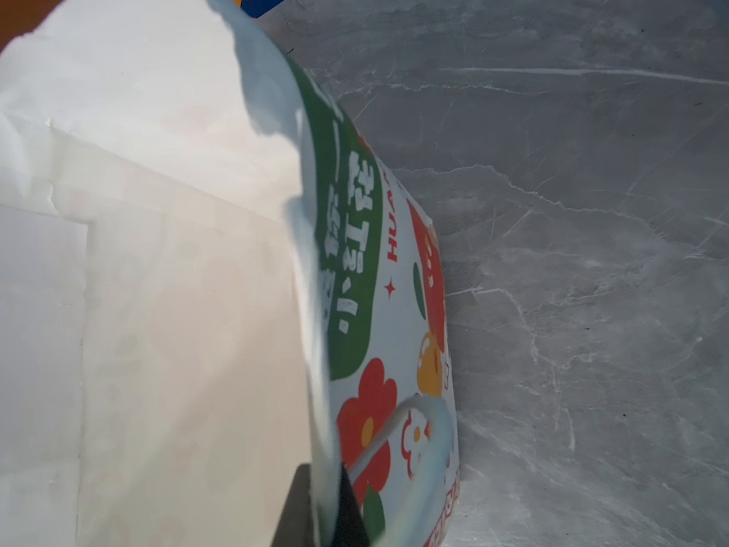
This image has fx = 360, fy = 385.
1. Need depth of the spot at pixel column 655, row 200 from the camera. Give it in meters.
0.304 m
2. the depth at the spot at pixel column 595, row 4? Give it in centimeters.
34.5 cm
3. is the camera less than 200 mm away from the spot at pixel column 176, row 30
Yes
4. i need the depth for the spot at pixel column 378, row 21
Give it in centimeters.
41.5 cm
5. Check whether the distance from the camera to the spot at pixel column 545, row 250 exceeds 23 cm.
Yes
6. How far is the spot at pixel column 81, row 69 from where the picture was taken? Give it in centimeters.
10.2 cm
